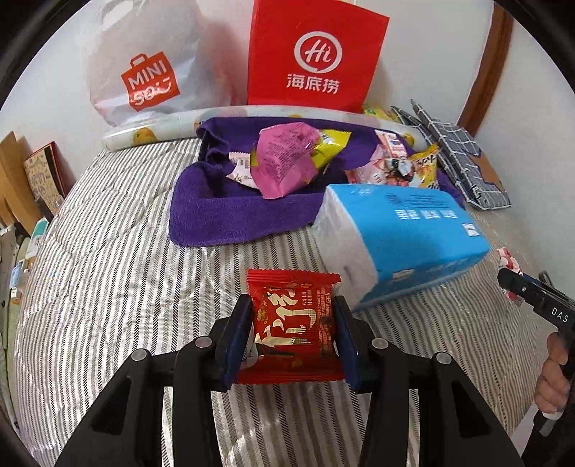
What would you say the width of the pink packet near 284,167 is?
Roughly 0.052m
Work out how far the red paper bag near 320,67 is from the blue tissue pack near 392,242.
Roughly 0.352m
